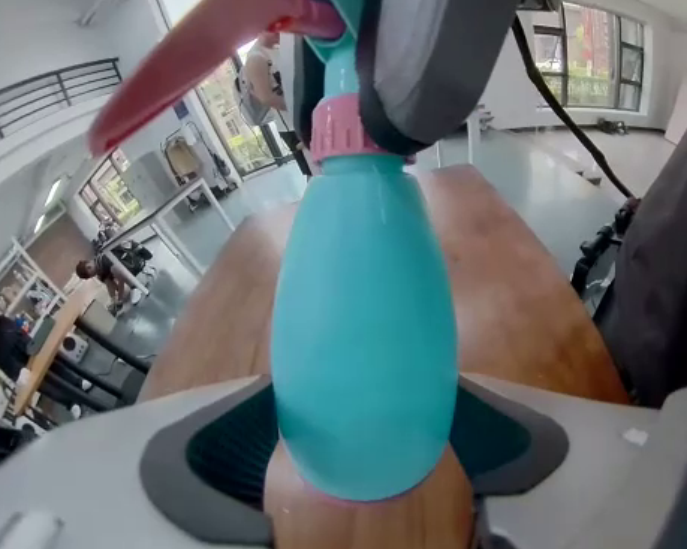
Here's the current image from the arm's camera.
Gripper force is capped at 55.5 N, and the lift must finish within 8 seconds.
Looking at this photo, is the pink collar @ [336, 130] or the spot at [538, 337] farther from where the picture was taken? The spot at [538, 337]
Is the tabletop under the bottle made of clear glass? No, the tabletop is brown wood.
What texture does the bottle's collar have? The collar has vertical ridges.
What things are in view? Spray bottle, gripper, tables, people, windows, railing, cable
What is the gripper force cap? 55.5 N
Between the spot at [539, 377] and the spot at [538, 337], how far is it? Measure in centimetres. 4.0 cm
